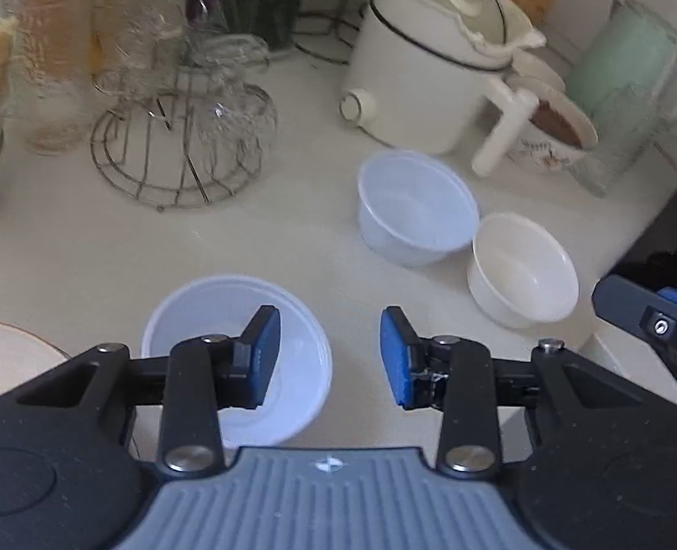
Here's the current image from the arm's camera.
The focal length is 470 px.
the red-lidded jar seen at (56, 31) range from camera (centimeters): 32.5
depth offset pixel (390, 24) relative to the white kitchen counter seen at (91, 253) (centimeters): 8.2
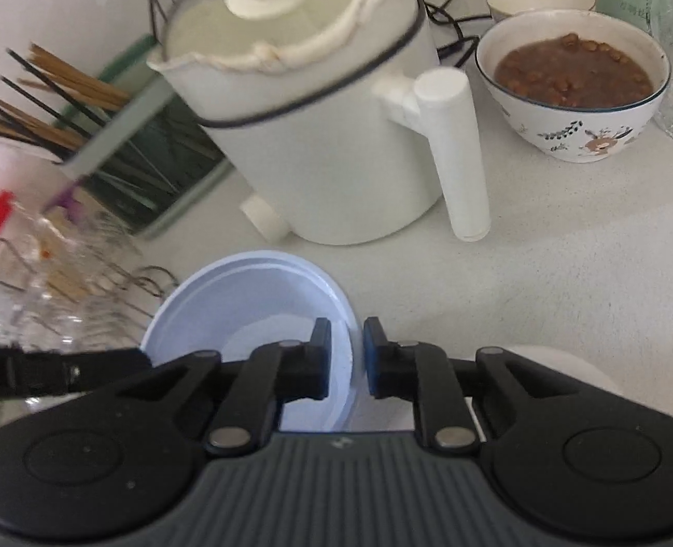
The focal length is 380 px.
the patterned bowl seen at (576, 89) range from camera (centimeters): 21.3
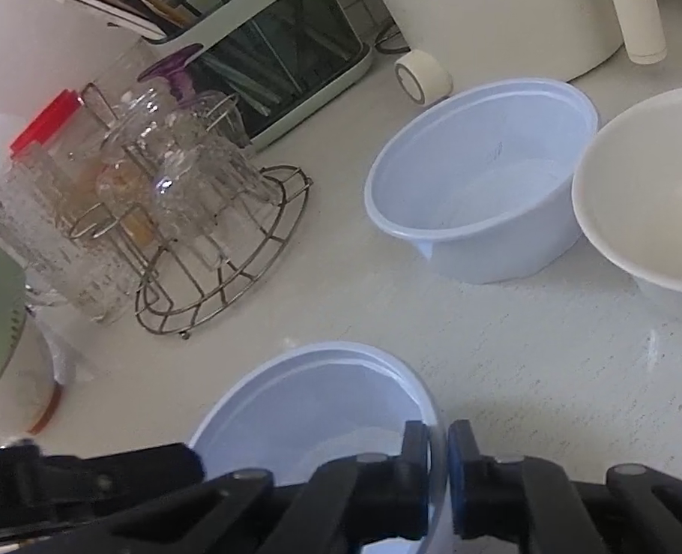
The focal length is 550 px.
pixel (252, 492) range from camera (centimeters): 8.6
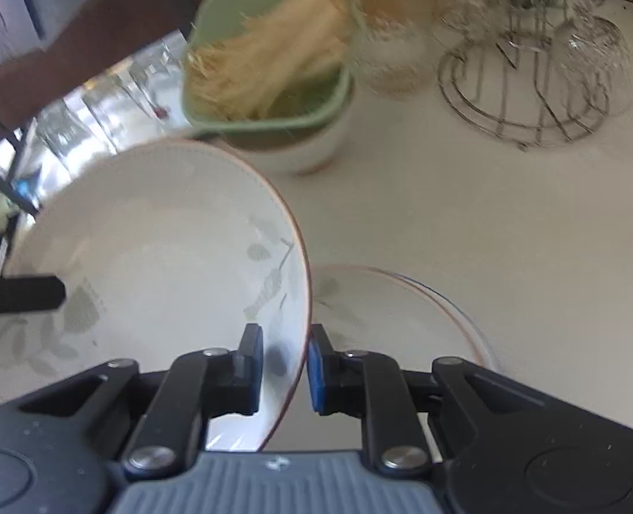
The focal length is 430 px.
the flat white plate seen at (395, 312) range from camera (centimeters): 25.9
